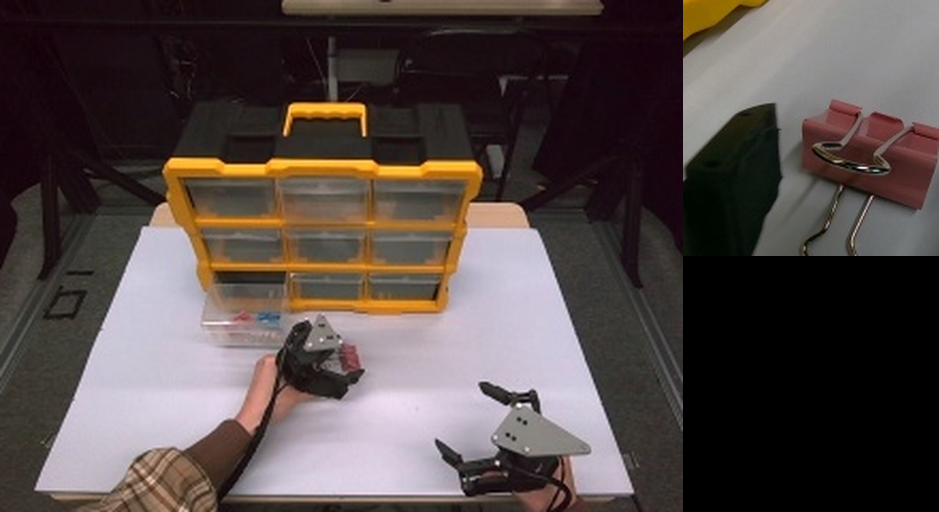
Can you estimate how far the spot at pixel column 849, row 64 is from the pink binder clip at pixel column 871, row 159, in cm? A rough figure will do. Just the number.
5

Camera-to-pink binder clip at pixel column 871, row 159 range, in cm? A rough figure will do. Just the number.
10

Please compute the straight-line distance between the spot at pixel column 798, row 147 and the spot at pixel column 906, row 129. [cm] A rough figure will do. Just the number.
4

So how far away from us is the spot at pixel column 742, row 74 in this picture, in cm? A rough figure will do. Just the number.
15

